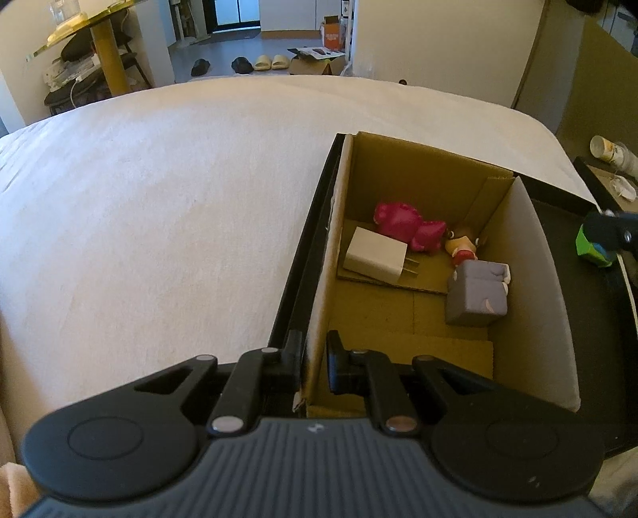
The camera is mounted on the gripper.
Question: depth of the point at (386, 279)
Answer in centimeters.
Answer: 22.3 cm.

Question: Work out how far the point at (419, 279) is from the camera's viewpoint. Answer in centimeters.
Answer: 23.3 cm.

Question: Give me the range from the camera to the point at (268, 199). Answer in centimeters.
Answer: 30.2 cm.

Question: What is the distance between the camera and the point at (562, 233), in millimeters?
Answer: 287 mm.

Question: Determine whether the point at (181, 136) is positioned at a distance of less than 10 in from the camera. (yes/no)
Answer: No.

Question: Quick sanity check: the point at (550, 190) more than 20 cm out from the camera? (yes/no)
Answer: Yes.

